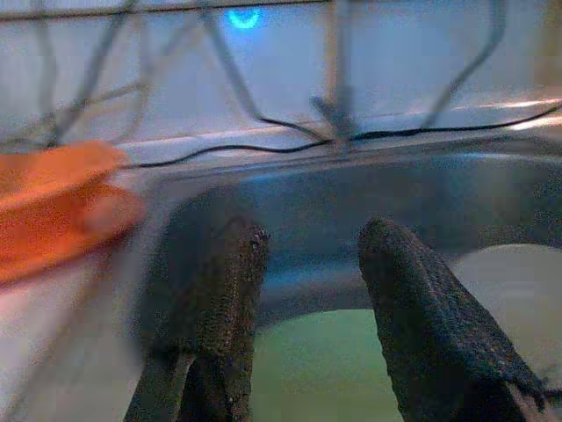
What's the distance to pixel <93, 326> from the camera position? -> 20.0 centimeters.
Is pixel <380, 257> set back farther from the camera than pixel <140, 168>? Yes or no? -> No.
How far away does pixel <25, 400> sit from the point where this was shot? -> 15.3 centimeters.
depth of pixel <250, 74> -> 49.8 centimeters.
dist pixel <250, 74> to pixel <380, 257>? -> 46.5 centimeters.
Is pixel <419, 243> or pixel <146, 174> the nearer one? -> Pixel <419, 243>.
